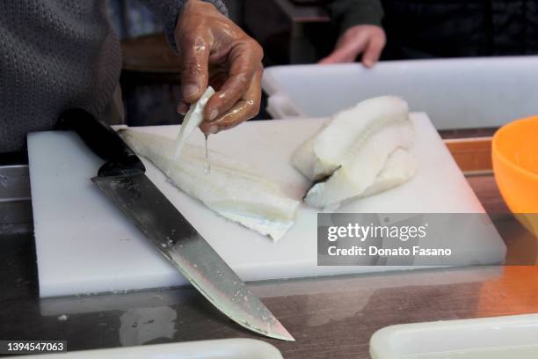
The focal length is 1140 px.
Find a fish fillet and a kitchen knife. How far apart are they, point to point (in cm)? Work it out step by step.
Fish fillet: at (219, 183), depth ≈ 129.9 cm
Kitchen knife: at (169, 227), depth ≈ 123.7 cm
Difference across the image ≈ 7.0 cm
Depth difference = 129.9 - 123.7 = 6.2 cm
Distance = √(difference across the image² + depth difference²) = √(7.0² + 6.2²) = 9.4 cm
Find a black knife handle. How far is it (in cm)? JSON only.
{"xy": [102, 142], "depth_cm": 134.5}
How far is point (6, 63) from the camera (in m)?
1.33
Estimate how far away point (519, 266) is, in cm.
127.0
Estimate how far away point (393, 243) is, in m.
1.26
